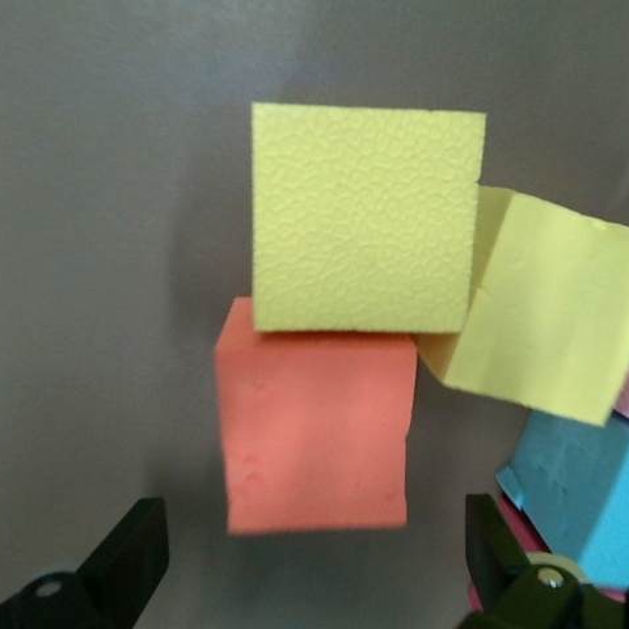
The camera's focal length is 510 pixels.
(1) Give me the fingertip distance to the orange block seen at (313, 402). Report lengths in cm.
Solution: roughly 4.3 cm
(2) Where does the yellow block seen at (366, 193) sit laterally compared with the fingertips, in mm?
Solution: right by 15 mm
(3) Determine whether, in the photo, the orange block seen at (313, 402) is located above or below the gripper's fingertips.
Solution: above
